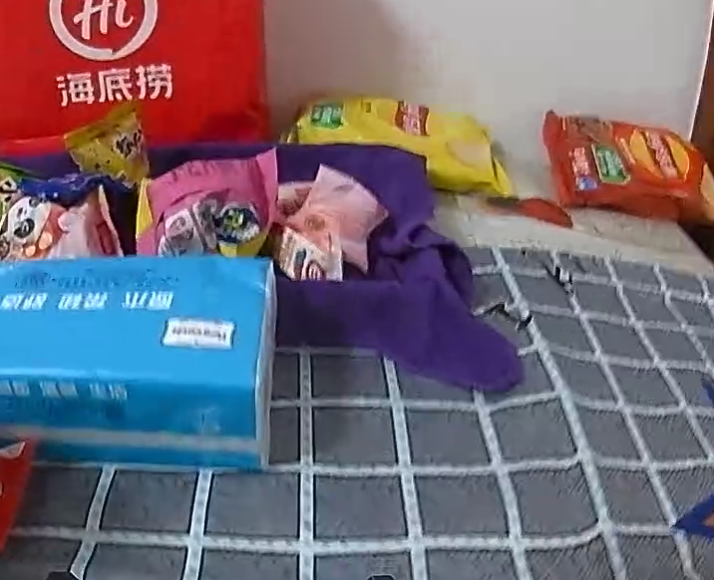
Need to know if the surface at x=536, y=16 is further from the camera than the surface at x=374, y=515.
yes
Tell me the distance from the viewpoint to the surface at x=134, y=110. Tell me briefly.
16.1 in, roughly.
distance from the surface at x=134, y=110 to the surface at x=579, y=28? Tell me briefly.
The distance is about 16.8 in.
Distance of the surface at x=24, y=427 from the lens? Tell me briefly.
Estimated at 8.7 in.
